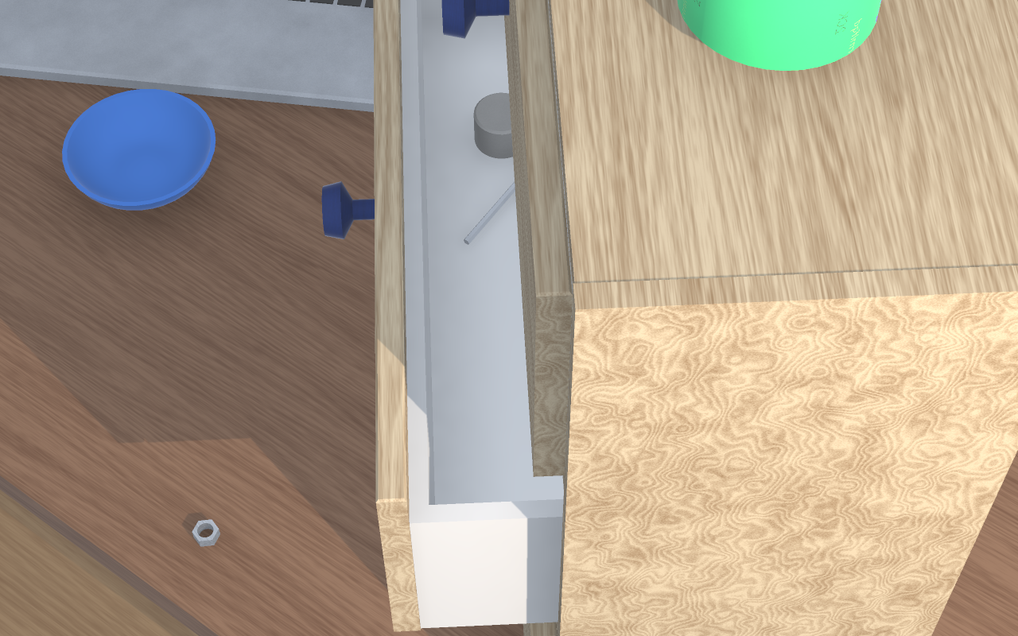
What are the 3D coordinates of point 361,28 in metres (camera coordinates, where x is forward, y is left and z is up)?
(1.180, 0.099, 0.195)

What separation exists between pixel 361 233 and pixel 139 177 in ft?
0.490

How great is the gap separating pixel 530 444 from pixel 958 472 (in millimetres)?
241

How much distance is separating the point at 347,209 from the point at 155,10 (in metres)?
0.422

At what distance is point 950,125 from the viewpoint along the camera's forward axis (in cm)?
60.0

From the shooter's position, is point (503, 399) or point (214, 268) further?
point (214, 268)

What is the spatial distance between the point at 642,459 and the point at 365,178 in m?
0.525

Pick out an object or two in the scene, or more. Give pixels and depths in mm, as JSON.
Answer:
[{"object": "bowl", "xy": [139, 149], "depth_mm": 1131}, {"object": "cylinder", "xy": [494, 126], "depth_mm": 922}]

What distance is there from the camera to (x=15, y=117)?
45.38 inches

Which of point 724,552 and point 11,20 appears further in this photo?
point 11,20

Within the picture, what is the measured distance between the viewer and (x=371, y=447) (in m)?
1.009

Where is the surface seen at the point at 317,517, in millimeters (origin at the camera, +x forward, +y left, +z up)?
(983, 107, -112)

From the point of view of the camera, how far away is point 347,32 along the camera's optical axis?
1178 millimetres

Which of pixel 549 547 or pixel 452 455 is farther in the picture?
pixel 452 455

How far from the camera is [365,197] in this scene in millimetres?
1113

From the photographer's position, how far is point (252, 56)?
116.6 centimetres

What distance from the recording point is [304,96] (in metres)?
1.148

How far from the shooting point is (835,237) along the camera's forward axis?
0.572 metres
